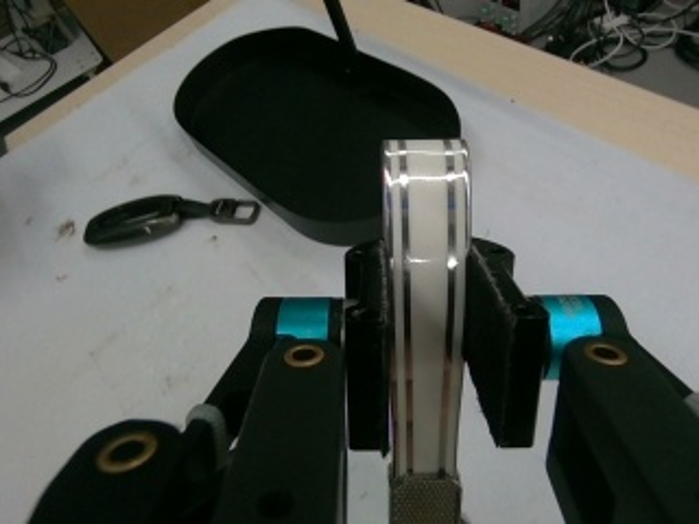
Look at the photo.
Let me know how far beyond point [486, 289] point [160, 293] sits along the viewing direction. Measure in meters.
0.279
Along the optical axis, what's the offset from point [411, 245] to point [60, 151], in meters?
0.422
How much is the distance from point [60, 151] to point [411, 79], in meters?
0.377
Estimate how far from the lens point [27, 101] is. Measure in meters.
1.780
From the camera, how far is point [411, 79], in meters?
0.377
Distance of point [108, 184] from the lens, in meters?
0.455
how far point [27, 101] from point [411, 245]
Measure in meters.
2.143
